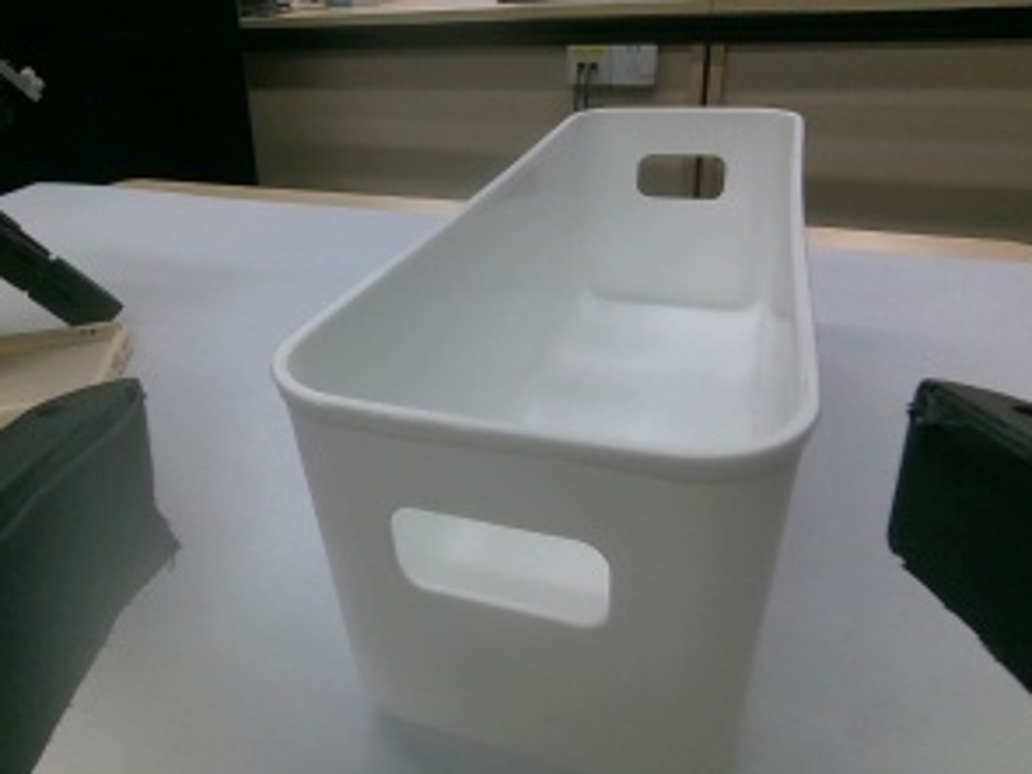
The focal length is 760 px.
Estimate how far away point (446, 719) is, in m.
0.174
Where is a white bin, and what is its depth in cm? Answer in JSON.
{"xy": [550, 387], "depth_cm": 31.6}
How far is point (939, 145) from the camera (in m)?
1.346
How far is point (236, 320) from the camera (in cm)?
40.2
